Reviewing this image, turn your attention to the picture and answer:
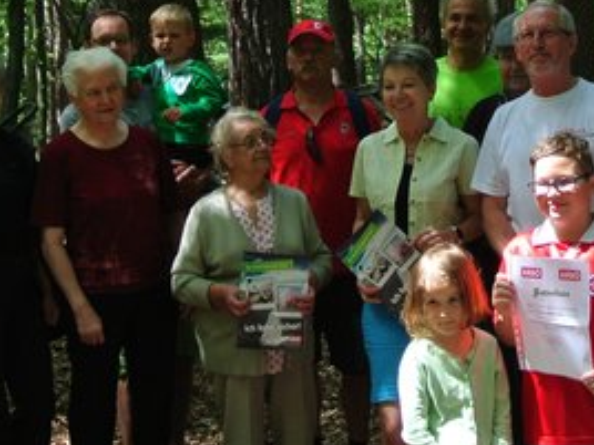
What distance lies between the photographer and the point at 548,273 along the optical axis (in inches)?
152

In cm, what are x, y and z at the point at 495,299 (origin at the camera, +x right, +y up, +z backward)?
(65, -25, -407)

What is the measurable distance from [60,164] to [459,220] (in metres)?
1.63

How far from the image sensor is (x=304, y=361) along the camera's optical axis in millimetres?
5408

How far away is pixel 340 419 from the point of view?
24.3ft

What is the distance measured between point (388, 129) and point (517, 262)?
140 centimetres

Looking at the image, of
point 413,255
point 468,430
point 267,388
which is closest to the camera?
point 468,430

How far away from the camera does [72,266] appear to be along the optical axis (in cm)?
529

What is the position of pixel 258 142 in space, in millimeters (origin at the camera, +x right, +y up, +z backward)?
(-155, 326, -5249)

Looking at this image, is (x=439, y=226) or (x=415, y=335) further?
(x=439, y=226)

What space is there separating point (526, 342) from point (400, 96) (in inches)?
55.7

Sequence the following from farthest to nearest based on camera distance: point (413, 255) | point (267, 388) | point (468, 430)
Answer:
point (267, 388) > point (413, 255) > point (468, 430)

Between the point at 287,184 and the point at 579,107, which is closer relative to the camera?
the point at 579,107

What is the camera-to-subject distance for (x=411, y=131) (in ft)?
16.8

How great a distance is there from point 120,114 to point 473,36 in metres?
1.57

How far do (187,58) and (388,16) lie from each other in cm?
2273

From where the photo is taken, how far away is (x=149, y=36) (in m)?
7.20

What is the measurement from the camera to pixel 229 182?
5.38 m

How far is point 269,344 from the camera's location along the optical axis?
17.1 feet

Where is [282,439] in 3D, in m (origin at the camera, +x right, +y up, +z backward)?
(-0.06, -0.94, -5.48)

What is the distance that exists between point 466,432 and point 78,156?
2.14 meters

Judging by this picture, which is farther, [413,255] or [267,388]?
[267,388]

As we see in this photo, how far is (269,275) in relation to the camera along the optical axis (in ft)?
17.1
